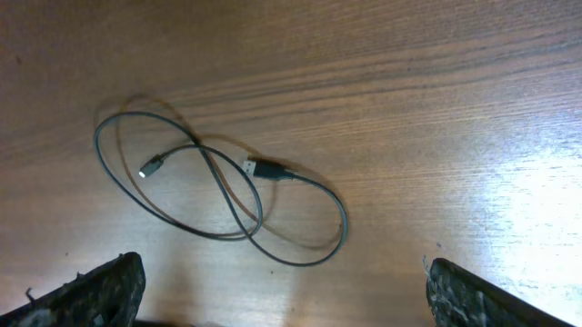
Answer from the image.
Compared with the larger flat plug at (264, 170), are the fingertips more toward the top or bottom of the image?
bottom

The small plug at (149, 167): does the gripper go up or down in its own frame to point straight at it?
down

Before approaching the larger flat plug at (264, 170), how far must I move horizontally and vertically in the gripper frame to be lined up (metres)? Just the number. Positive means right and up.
[-0.024, -0.049]

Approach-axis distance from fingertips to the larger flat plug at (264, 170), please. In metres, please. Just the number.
0.175

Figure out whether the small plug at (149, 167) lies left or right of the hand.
left

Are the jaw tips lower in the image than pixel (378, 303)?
no

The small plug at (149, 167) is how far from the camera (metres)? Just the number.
0.318

